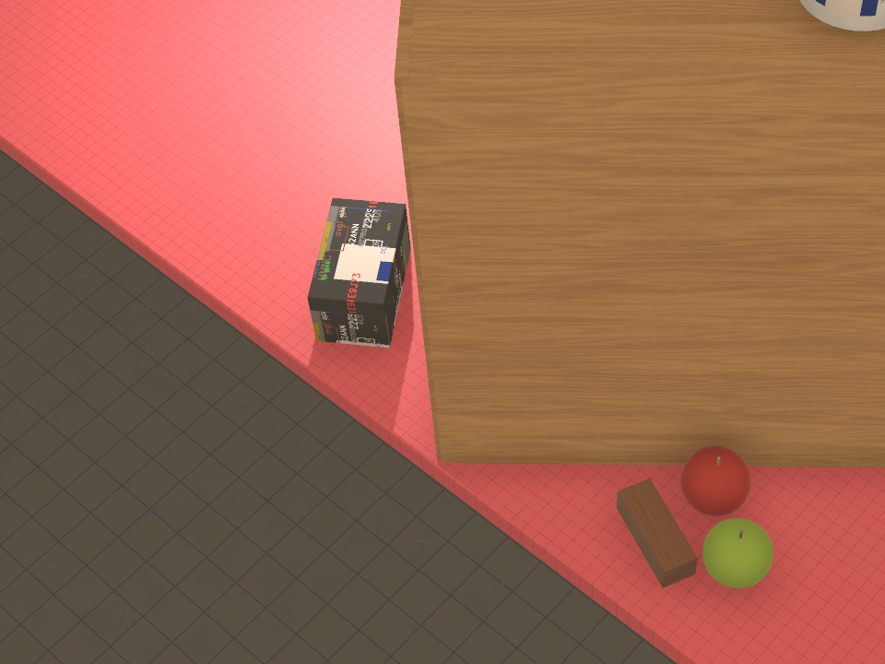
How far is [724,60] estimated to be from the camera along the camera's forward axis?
119.0cm

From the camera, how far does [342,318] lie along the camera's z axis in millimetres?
1652

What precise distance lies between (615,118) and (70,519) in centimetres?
143.4

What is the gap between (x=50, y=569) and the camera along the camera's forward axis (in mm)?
2383

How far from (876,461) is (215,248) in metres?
0.69

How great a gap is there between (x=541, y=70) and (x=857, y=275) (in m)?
0.33

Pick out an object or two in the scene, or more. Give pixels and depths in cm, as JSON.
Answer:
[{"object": "block", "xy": [656, 533], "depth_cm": 151.2}]

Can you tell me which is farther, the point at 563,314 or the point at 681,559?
the point at 681,559

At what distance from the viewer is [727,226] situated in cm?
130.4

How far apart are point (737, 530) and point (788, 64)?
461 millimetres

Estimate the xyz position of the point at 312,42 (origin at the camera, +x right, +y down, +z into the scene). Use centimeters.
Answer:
(-14.6, -32.2, 193.1)

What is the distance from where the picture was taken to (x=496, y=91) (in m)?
1.20

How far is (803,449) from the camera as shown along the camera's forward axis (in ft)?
5.09

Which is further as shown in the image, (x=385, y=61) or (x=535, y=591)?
(x=535, y=591)

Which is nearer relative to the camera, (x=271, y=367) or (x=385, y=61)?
(x=385, y=61)

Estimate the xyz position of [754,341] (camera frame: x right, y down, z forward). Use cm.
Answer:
(25.6, 0.8, 142.3)

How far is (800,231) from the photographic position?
1.30m

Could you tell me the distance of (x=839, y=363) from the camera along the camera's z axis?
1442mm
